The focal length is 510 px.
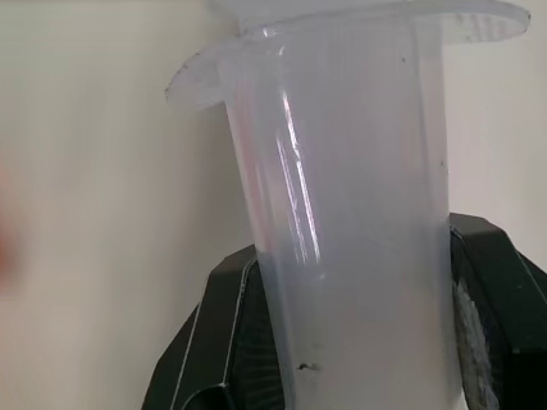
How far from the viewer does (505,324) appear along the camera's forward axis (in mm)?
60

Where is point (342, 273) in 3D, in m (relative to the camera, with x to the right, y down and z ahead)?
(0.011, 0.011, 0.077)

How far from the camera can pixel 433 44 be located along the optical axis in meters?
0.075

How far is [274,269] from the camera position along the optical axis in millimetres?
81

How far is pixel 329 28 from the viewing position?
7.3 cm

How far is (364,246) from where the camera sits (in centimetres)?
7.6

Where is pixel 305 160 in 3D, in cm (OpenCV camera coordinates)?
(0.5, -0.7, 7.6)

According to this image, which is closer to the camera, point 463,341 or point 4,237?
point 463,341

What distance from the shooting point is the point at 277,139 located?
77 millimetres

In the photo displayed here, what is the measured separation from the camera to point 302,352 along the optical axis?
0.081 metres

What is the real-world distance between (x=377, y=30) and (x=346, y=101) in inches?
0.43

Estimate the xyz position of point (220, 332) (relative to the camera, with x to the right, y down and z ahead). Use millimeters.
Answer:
(-7, 17, 68)

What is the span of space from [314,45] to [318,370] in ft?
0.165

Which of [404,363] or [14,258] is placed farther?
[14,258]

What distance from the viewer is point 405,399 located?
8.1 centimetres

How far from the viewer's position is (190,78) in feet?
0.277

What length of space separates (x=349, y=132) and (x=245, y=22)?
2.4cm

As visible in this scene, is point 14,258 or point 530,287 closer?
point 530,287

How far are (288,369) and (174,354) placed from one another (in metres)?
0.023

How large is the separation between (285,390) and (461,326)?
0.100 ft
